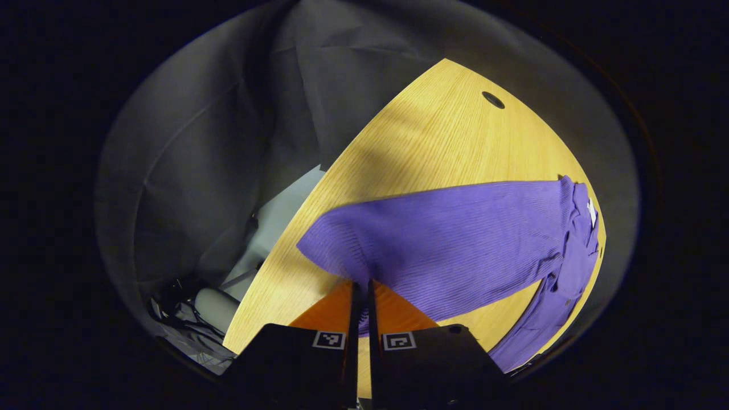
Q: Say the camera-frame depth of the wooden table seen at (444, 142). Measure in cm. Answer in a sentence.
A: The depth is 19.4 centimetres.
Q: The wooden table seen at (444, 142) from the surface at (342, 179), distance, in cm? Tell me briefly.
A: About 13.5 centimetres.
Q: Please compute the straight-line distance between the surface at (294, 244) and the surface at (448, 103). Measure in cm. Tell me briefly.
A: Close to 30.3 centimetres.
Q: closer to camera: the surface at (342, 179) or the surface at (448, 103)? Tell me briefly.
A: Closer: the surface at (342, 179)
